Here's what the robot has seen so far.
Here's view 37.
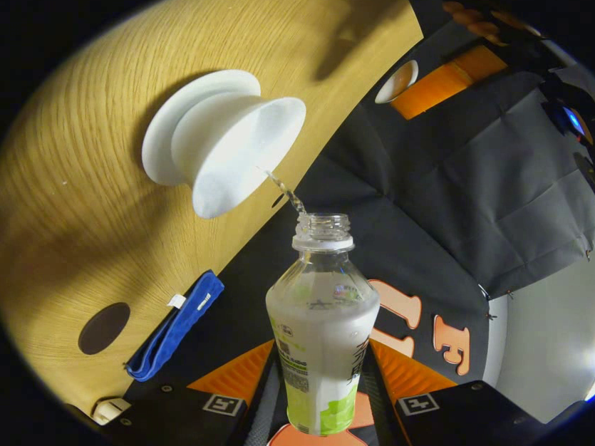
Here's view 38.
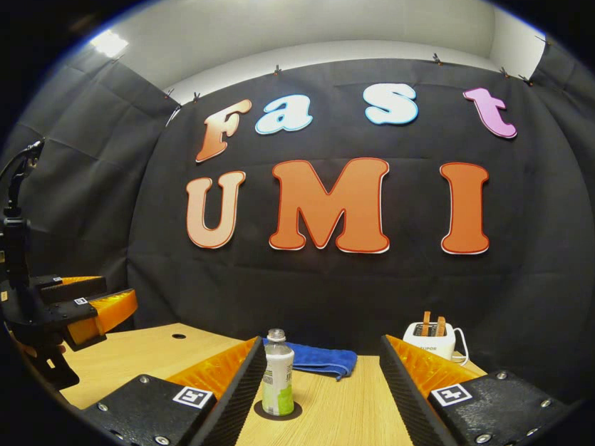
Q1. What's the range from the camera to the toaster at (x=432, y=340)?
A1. Approx. 13.3 inches.

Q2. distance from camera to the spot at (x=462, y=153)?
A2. Approx. 21.1 inches.

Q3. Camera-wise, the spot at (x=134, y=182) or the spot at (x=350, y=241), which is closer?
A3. The spot at (x=350, y=241).

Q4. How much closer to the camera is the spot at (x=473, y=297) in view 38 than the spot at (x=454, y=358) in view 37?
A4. 7.9 inches.

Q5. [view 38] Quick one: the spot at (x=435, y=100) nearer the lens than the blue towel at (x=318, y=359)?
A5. No.

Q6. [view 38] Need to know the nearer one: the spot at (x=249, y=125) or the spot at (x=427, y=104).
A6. The spot at (x=427, y=104).

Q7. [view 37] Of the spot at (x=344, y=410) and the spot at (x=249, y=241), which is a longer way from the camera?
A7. The spot at (x=249, y=241).

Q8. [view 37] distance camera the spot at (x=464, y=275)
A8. Approx. 38.0 inches.

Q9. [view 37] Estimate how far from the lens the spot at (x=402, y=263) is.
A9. Approx. 30.9 inches.

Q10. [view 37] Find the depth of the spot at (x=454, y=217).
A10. Approx. 34.4 inches.

